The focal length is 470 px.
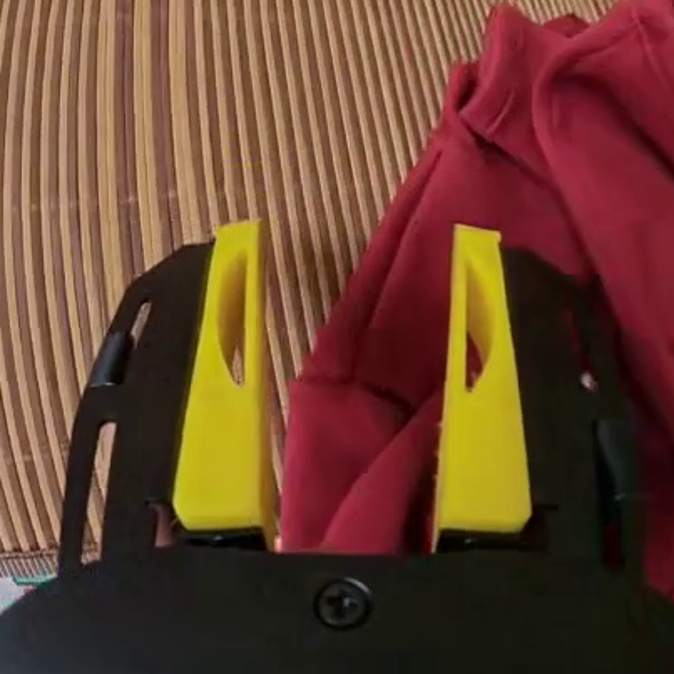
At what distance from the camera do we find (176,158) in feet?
0.586

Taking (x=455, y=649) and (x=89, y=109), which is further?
(x=89, y=109)

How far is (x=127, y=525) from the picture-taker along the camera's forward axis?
0.066 metres

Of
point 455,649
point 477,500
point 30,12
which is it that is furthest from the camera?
point 30,12

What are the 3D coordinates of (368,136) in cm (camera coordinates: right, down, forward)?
(1.4, -9.3, 20.5)

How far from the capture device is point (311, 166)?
19.7 cm

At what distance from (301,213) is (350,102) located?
0.061 m

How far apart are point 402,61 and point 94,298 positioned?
18.5cm

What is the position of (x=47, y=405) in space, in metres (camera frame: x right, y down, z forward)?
(-0.111, 0.031, 0.165)

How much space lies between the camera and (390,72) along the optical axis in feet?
0.687

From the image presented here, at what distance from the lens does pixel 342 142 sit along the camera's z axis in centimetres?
20.1

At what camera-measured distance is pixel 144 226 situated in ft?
0.577

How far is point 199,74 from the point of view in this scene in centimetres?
18.0

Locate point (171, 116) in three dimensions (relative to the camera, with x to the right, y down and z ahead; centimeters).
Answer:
(-7.2, -9.0, 17.8)

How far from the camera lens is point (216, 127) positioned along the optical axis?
183 mm

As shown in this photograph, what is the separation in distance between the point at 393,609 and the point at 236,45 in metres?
0.216

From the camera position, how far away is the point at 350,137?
7.99 inches

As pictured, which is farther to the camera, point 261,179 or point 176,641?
point 261,179

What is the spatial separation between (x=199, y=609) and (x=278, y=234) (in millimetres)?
159

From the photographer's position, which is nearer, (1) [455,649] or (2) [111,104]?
(1) [455,649]

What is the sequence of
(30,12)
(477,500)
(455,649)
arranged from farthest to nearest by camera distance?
(30,12) > (477,500) > (455,649)

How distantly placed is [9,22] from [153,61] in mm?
74

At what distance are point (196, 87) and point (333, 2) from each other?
8.8 centimetres
